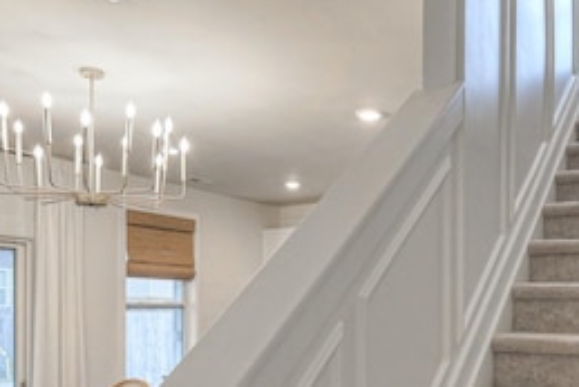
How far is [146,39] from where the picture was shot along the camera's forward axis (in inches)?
127

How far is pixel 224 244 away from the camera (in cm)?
721

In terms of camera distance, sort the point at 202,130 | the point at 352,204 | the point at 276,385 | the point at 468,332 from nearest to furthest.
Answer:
the point at 276,385 < the point at 352,204 < the point at 468,332 < the point at 202,130

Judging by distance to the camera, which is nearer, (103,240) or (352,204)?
(352,204)

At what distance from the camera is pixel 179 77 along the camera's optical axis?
12.2 ft

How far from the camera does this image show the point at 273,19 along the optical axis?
9.90 ft

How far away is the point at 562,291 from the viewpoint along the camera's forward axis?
6.92ft

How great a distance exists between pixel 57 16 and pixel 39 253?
2.74 m

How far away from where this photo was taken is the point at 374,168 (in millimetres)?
1572

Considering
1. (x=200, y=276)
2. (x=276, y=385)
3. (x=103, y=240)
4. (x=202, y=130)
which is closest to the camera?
(x=276, y=385)

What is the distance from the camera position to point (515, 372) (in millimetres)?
1967

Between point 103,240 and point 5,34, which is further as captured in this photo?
point 103,240

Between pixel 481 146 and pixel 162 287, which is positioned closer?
pixel 481 146

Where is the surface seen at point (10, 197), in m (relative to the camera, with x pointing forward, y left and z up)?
(5.17, 2.01, -0.07)

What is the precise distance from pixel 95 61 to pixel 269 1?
3.55 feet

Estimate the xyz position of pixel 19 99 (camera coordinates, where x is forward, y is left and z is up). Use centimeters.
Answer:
(412, 151, 49)

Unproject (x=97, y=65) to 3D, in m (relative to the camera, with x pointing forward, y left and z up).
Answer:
(3.57, 0.93, 0.59)

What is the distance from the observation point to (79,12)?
9.69ft

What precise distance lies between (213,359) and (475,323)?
43.6 inches

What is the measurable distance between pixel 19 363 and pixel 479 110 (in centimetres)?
426

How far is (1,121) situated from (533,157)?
7.27 feet

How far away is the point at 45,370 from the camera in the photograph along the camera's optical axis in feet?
16.8

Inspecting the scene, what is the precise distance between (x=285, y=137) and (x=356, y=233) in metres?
3.60
